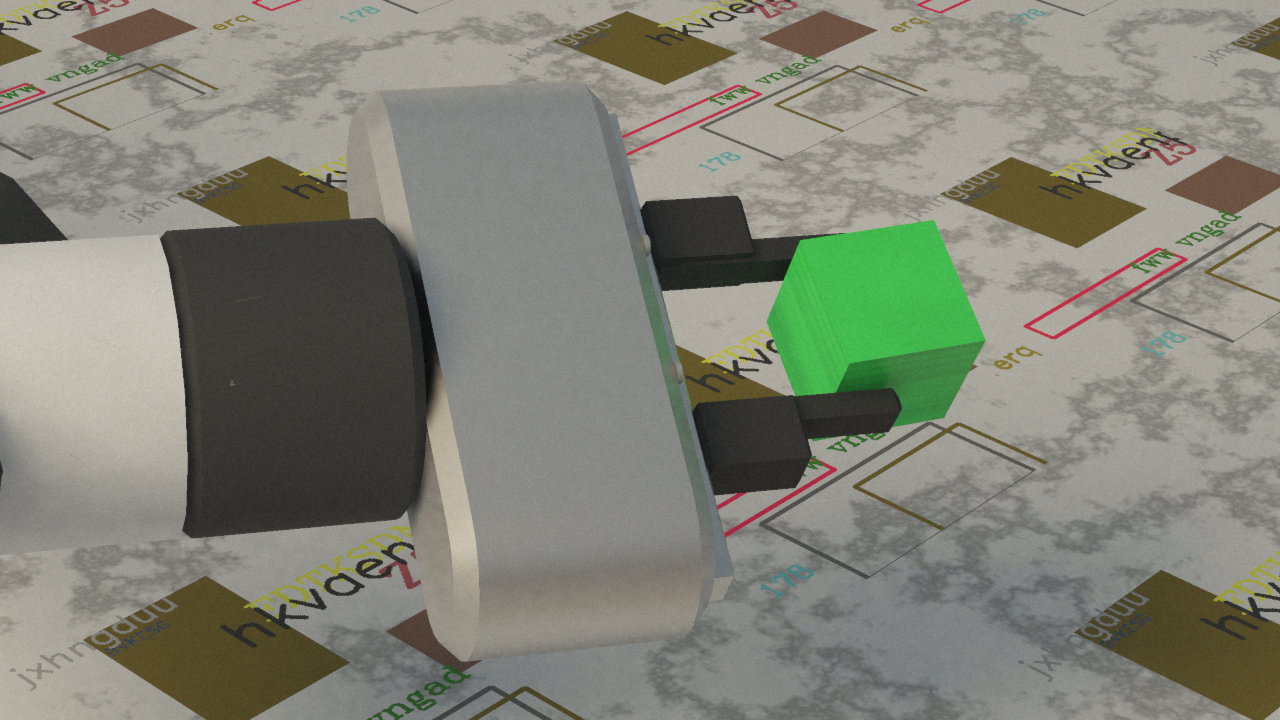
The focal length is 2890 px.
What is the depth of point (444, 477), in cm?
60.3
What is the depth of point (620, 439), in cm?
61.3
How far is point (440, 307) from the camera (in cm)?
62.2
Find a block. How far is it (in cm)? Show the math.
Position in the image: (877, 319)
Edge pixels: (860, 231), (884, 388)
Span in the image = √((884 − 860)² + (388 − 231)²) = 159 px
Physical span ≈ 3.7 cm
Distance from the camera = focal length × physical span ÷ span in the image = 2890 × 3.7 ÷ 159 = 67.3 cm
